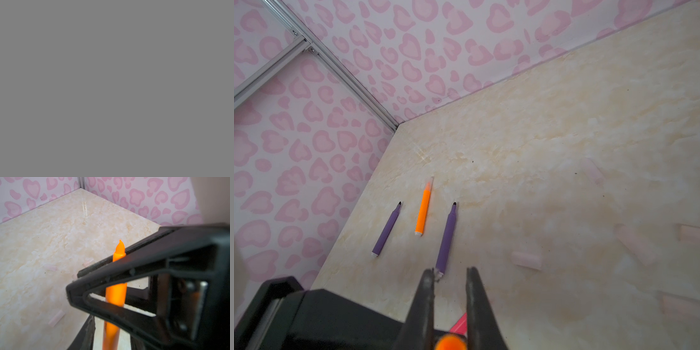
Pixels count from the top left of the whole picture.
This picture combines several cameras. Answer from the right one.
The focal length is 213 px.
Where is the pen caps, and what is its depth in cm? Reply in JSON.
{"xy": [527, 259], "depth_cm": 28.0}
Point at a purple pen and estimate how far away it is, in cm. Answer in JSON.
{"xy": [385, 229], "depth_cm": 48.5}
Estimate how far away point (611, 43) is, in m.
0.41
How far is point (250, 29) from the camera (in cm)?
60.3
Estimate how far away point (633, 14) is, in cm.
42.5
